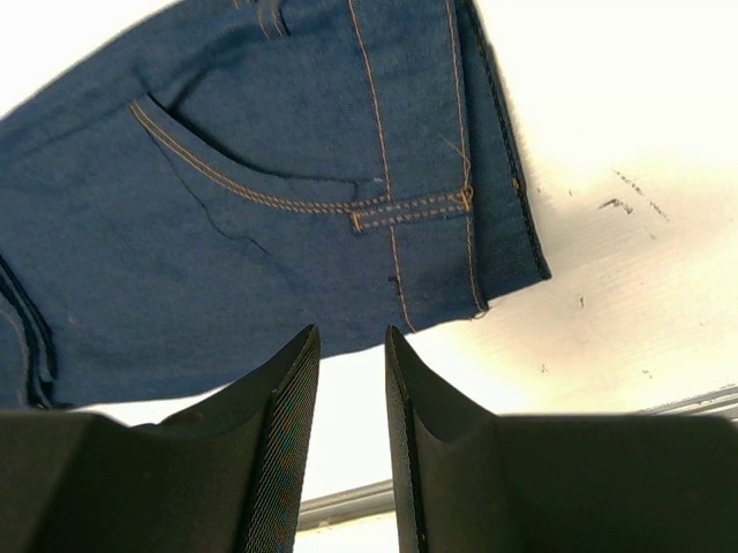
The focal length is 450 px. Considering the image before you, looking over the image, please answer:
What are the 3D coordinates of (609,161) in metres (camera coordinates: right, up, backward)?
(0.113, 0.057, -0.211)

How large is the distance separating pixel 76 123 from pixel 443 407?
10.60 inches

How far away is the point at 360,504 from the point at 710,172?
1.091 feet

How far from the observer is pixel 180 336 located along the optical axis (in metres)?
0.30

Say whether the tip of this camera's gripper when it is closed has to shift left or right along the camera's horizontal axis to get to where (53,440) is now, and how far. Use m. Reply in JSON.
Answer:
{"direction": "left", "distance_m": 0.016}

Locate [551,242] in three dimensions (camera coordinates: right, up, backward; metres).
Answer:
(0.095, 0.021, -0.235)

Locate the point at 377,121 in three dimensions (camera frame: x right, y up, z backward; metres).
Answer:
(0.004, 0.075, -0.209)

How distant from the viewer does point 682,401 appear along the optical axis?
25.7 centimetres

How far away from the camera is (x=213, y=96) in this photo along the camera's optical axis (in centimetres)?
22.9

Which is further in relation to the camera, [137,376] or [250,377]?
[137,376]

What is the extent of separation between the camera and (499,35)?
199mm

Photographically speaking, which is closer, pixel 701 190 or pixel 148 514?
pixel 148 514

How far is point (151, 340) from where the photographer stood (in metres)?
0.31

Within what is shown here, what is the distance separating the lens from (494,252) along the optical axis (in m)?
0.21

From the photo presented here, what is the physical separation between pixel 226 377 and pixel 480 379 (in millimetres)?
166

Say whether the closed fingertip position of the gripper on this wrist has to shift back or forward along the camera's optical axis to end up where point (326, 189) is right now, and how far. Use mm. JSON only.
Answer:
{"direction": "forward", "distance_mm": 80}

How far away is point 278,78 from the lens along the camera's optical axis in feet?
0.70

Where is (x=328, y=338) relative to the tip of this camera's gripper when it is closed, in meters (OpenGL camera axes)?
(-0.018, -0.016, -0.118)

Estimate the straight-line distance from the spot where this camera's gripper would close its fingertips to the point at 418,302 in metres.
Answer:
0.09

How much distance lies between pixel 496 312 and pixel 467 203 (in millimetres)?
82

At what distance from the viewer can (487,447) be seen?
33 mm

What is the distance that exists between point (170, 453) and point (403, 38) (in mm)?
189

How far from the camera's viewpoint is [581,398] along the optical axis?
27.3cm

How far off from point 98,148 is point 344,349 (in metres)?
0.18

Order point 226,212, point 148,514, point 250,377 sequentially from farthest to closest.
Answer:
1. point 226,212
2. point 250,377
3. point 148,514

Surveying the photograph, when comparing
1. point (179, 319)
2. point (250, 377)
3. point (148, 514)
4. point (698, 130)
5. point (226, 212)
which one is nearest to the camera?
point (148, 514)
